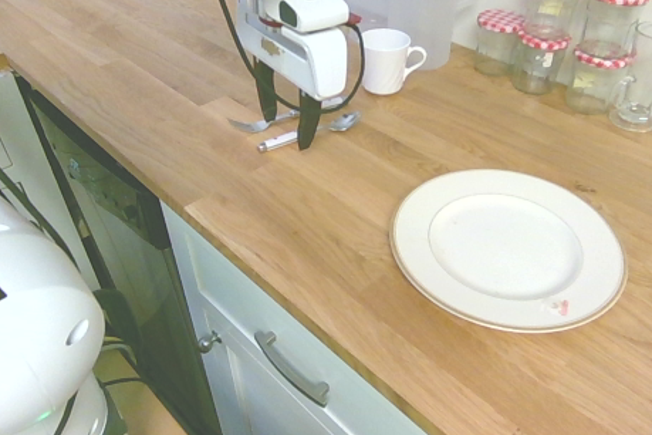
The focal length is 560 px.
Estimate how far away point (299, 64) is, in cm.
64.0
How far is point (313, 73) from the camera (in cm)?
61.4
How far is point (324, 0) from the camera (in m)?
0.605
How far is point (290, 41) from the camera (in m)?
0.644
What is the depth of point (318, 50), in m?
0.600
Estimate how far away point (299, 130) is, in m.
0.709
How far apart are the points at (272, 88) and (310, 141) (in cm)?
9.6
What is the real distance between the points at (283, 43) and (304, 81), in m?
0.057
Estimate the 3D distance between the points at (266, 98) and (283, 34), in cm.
12.7
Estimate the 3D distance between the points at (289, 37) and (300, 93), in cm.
6.7
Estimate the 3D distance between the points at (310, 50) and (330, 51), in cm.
2.3
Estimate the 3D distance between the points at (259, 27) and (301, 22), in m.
0.130
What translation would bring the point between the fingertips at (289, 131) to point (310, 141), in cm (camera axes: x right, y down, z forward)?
3.2, 1.6, -3.3
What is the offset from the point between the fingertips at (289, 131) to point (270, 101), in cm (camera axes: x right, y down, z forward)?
-2.6, -4.2, 0.6
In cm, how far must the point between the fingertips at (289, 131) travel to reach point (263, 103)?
5.4
